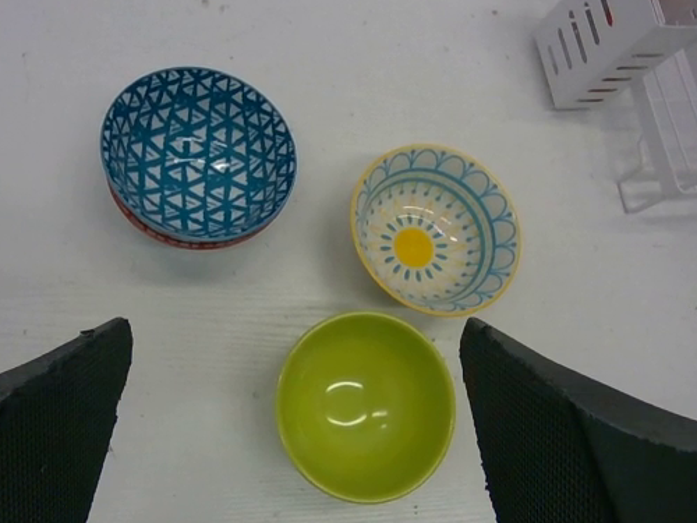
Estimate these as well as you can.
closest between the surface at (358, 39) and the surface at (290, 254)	surface at (290, 254)
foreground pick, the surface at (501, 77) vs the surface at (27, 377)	surface at (27, 377)
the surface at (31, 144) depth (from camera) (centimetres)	37
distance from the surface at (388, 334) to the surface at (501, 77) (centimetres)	27
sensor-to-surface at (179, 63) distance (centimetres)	41
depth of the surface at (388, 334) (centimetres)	35
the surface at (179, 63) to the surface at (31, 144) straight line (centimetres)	12
